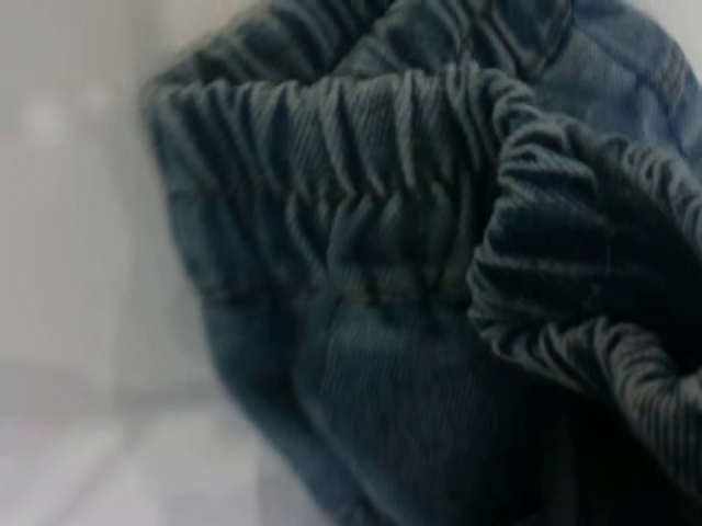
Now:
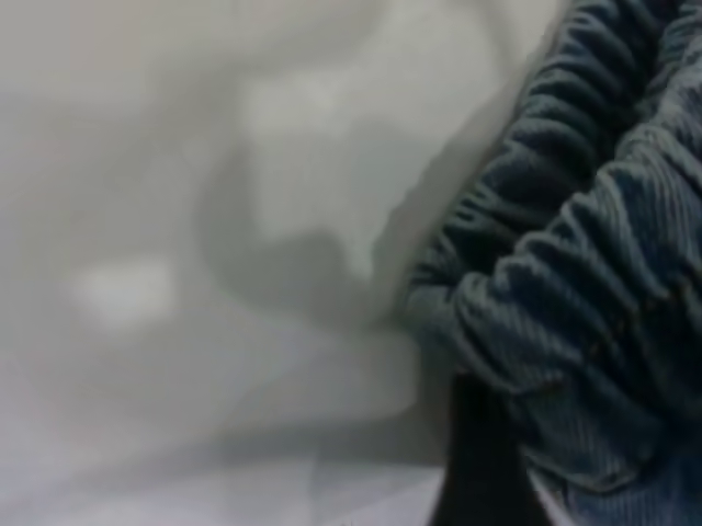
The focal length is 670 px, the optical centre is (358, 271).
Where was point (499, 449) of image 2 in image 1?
on the gripper
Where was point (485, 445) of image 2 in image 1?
on the gripper
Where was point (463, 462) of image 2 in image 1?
on the gripper
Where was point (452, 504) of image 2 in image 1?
on the gripper
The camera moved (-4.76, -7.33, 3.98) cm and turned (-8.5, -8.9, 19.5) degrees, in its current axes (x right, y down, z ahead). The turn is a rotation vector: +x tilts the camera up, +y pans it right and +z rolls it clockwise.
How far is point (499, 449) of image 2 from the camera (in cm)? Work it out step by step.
Same point in image 1: it moves with the camera, so can't triangulate
Depth ≈ 9.9 cm
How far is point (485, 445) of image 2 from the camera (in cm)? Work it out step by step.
Same point in image 1: it moves with the camera, so can't triangulate
Depth ≈ 10.0 cm
